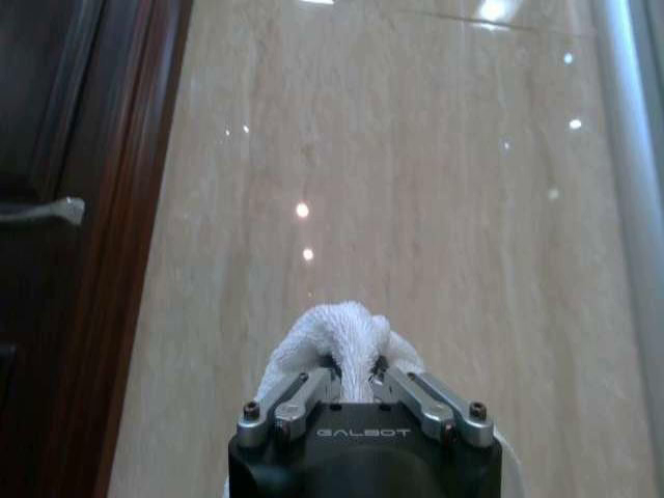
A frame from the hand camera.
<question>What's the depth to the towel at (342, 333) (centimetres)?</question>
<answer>Roughly 18.7 cm.</answer>
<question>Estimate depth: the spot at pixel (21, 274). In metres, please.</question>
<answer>Maybe 0.355 m.</answer>
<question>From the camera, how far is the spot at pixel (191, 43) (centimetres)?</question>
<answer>The camera is 35.8 cm from the spot at pixel (191, 43).</answer>
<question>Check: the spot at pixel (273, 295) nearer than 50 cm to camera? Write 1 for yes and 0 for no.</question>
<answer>1</answer>
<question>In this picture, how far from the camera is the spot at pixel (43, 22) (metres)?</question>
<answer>Maybe 0.456 m.</answer>
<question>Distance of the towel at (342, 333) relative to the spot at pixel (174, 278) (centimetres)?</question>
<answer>About 17.6 cm, straight-line.</answer>
